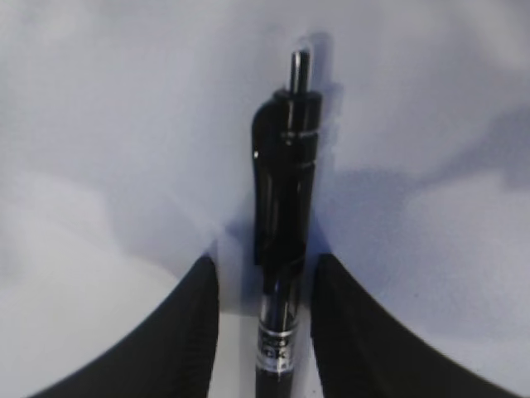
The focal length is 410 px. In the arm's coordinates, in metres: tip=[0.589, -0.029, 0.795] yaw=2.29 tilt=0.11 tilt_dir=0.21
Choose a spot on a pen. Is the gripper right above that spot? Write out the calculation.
Pen: at (286, 166)
Where the gripper would land: (262, 268)
Gap right in the image ≈ 0.006 m
Gap up in the image ≈ 0.039 m
Image right, in the arm's axes = (cos(yaw), sin(yaw)) = (cos(2.29), sin(2.29)) = (-0.659, 0.752)
Image up, in the arm's axes = (-sin(yaw), cos(yaw)) = (-0.752, -0.659)
Move = gap right × image right + gap up × image up = 0.006 × (-0.659, 0.752) + 0.039 × (-0.752, -0.659) = (-0.033, -0.021) m
Goal = tip + move = (0.589, -0.029) + (-0.033, -0.021) = (0.556, -0.050) m
Length of the move = √((-0.033)² + (-0.021)²) = 0.039 m
Lined up (within 0.02 m)? 0.039 ≥ 0.02, so no
